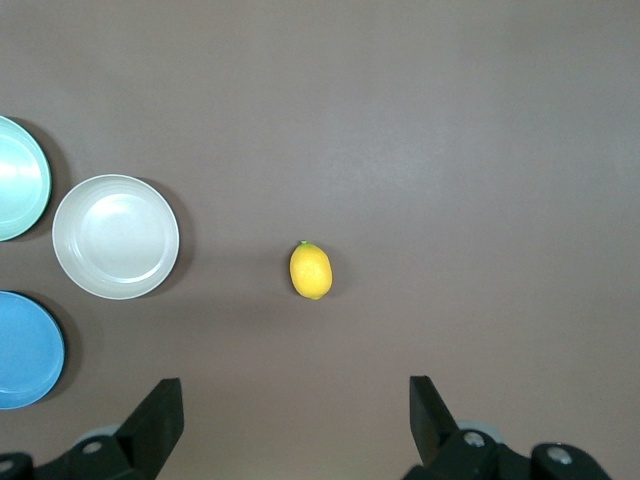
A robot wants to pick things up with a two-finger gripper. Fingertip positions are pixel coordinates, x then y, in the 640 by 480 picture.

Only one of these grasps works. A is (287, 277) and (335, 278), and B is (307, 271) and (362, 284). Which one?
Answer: A

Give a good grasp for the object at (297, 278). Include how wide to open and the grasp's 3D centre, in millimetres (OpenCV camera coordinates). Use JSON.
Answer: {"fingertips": [[284, 270], [337, 270]], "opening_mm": 83, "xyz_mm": [-18, 45, 608]}

